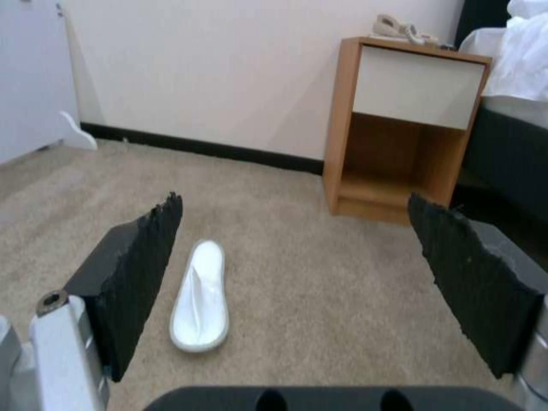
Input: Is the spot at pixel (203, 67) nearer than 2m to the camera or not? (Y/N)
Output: Y
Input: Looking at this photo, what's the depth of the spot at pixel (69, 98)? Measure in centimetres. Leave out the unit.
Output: 118.0
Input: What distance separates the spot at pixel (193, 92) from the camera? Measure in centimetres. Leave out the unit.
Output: 119.3
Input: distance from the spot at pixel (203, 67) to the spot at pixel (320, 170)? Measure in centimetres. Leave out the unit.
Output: 60.5
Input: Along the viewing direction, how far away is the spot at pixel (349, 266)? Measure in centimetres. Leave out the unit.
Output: 77.3
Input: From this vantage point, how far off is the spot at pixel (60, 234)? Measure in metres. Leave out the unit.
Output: 0.711
